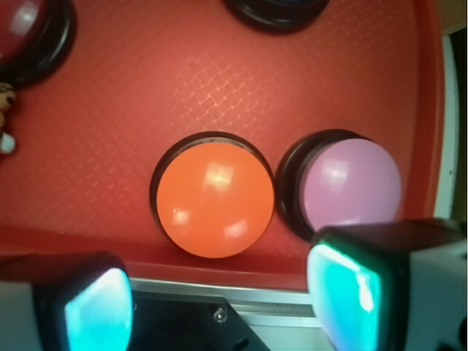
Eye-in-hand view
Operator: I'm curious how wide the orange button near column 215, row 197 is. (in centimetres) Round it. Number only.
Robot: 7
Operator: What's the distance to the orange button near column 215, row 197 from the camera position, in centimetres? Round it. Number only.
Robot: 15
